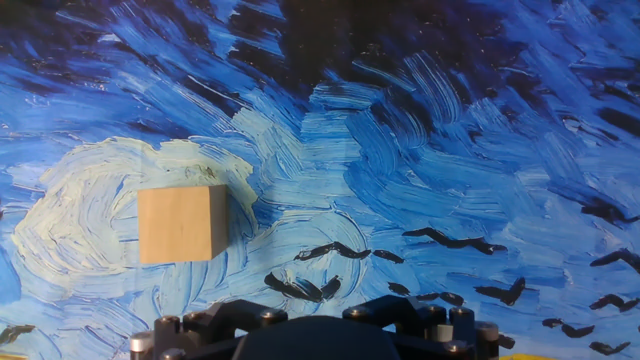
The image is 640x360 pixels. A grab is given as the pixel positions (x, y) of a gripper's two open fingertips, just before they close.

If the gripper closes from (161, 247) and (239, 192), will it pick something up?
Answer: No

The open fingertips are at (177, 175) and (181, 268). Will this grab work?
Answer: Yes

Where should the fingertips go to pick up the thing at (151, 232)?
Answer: [[180, 272], [188, 169]]

